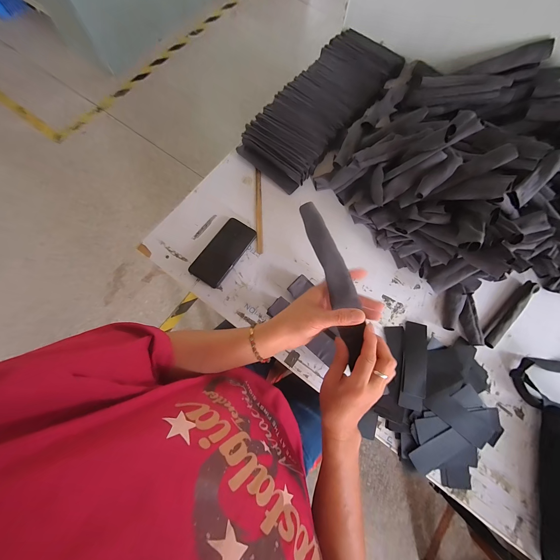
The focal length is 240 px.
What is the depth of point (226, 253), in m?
0.55
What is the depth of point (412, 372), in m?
0.50
